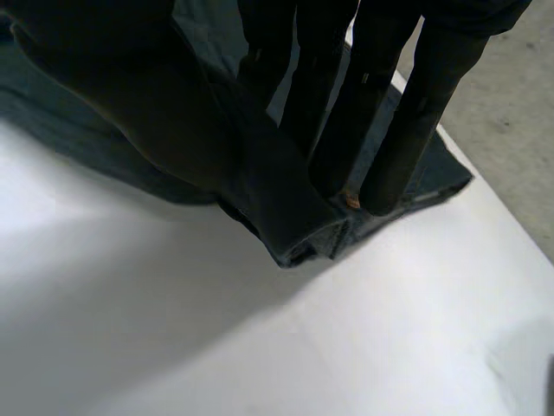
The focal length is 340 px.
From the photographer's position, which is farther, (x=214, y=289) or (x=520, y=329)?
(x=520, y=329)

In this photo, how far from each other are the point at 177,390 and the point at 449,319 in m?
0.23

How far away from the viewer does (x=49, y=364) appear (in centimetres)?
11.8

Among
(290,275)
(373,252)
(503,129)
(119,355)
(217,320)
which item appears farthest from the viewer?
(503,129)

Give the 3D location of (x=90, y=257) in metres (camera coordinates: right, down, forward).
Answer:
(-0.078, 0.022, 0.145)

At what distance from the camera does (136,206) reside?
0.558 feet

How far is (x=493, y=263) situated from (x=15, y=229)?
44.5 centimetres

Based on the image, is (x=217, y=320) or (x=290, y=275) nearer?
(x=217, y=320)

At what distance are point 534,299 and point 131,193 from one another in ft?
1.53

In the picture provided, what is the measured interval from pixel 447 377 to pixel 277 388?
143 millimetres

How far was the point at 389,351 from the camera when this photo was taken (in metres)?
0.22

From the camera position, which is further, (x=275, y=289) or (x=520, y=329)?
(x=520, y=329)

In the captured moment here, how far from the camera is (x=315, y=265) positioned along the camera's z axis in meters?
0.22

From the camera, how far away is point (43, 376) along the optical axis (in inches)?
4.52

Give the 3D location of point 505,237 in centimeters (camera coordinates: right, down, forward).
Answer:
(32.9, 4.6, 47.9)

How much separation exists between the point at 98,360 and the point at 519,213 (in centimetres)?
65.1

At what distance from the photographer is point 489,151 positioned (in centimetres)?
58.2

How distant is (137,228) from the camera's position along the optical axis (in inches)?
6.46

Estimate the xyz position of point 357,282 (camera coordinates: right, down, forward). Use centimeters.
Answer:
(5.8, 5.3, 23.5)

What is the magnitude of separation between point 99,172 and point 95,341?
0.08m

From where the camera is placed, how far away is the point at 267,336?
17.2 cm

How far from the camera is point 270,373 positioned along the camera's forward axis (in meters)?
0.16

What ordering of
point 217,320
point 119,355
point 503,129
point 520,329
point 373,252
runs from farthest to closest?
1. point 503,129
2. point 520,329
3. point 373,252
4. point 217,320
5. point 119,355
